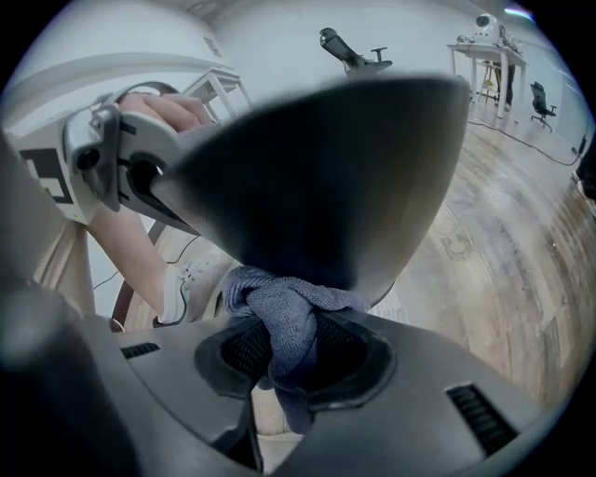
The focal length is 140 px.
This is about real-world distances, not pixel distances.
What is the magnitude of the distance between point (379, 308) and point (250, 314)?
203mm

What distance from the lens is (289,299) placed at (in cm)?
7.9

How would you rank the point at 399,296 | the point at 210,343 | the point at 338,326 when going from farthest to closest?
the point at 399,296, the point at 338,326, the point at 210,343

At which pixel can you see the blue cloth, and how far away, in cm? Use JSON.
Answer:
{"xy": [280, 312], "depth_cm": 7.6}

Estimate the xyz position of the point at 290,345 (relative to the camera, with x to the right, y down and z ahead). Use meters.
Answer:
(-0.003, 0.070, 0.077)

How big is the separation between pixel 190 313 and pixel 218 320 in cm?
24.0

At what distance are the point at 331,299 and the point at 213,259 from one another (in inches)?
11.81

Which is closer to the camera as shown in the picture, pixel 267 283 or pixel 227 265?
pixel 267 283

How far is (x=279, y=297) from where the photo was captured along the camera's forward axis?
79 mm

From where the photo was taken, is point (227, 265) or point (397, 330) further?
point (227, 265)

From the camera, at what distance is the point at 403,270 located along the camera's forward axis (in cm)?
20.3

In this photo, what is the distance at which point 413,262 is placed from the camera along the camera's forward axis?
204 millimetres

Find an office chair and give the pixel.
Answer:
(346,49)

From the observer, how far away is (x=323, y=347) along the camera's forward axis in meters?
0.082

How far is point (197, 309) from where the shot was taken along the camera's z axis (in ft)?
0.780

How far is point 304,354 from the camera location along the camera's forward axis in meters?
0.082

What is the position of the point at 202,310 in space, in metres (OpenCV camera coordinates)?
(-0.199, 0.160, 0.250)

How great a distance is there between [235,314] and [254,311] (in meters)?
0.015

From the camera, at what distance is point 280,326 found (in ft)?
0.247
